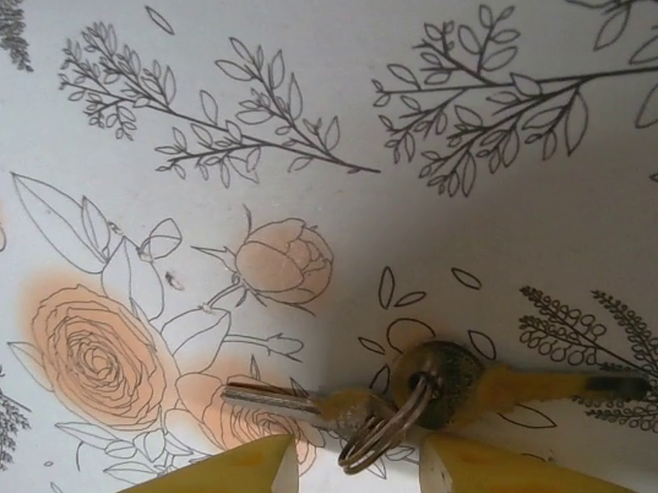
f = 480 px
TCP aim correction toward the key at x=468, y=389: 1.8cm to the right and 1.8cm up.
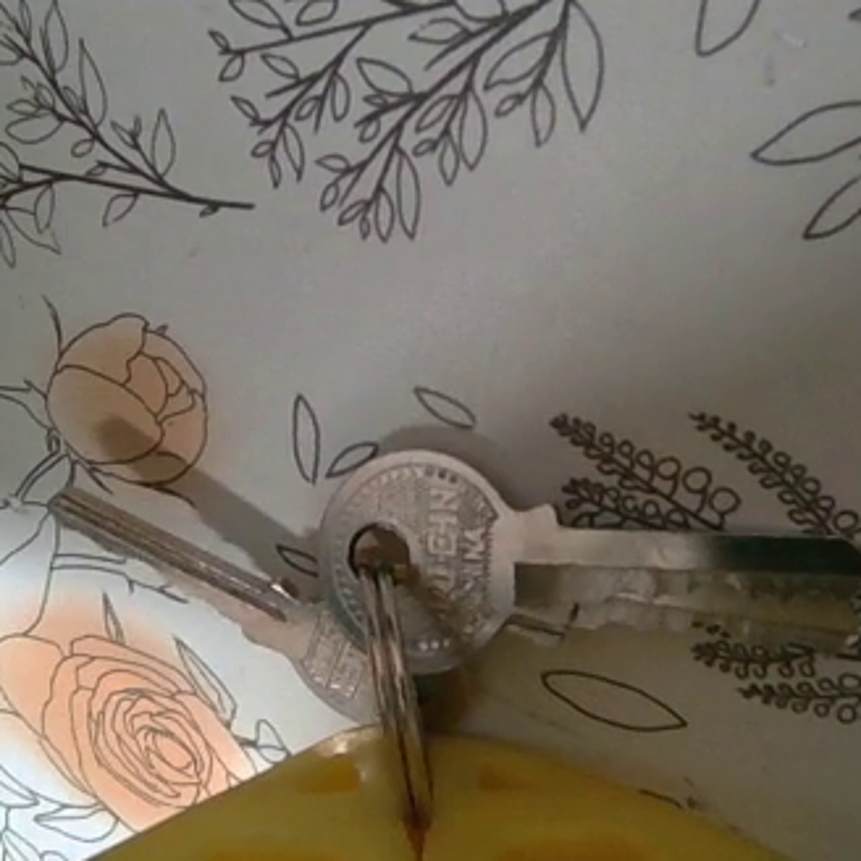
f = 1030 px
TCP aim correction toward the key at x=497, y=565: 0.6cm to the right and 2.4cm up.
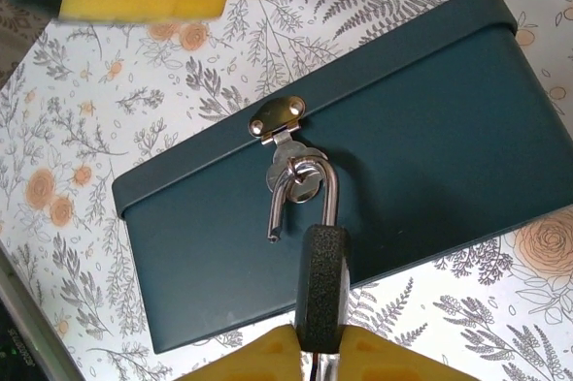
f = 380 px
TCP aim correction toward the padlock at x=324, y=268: 0.2cm to the right and 1.9cm up.
